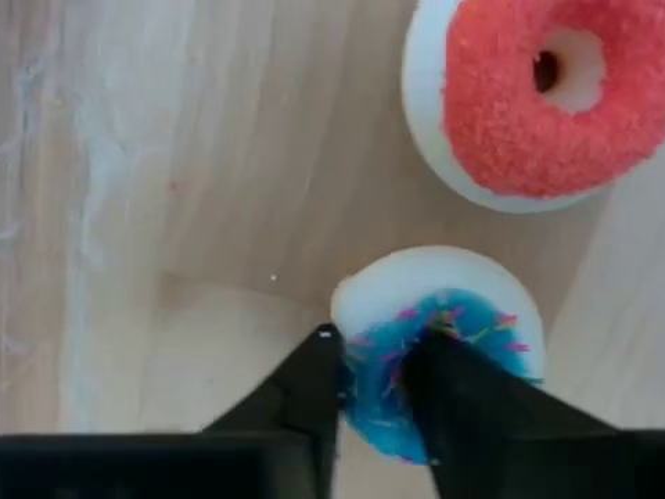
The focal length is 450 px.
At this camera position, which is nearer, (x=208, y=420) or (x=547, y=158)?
(x=547, y=158)

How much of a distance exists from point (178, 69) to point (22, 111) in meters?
0.031

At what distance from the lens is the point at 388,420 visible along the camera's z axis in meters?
0.089

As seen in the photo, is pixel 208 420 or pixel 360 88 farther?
pixel 208 420

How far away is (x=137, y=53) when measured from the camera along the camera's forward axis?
0.270ft

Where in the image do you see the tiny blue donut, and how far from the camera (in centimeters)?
(377,391), 8.7 centimeters

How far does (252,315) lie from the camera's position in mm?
100

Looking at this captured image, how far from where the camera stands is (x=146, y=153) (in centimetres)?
8.8

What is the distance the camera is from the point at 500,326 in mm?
86

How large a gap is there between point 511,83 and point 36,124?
0.085 metres

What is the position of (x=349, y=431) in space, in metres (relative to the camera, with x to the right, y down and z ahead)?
(0.004, 0.045, 0.111)

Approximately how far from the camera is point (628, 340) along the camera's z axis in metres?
0.107

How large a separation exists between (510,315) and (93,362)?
0.092m

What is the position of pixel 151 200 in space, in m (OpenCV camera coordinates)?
(-0.037, -0.010, 0.091)

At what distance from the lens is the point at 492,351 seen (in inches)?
3.39

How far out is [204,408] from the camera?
10.7cm

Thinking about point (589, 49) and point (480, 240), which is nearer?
point (589, 49)

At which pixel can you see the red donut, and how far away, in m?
[560, 90], 0.074 m

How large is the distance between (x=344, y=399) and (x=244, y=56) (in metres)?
0.069
